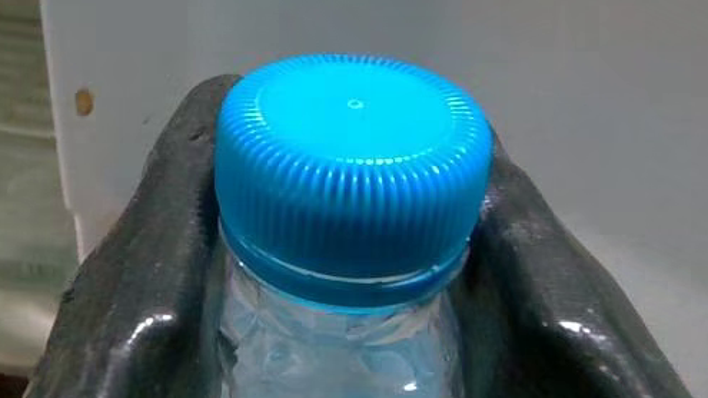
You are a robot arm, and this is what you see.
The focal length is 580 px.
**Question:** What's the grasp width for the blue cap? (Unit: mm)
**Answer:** 30

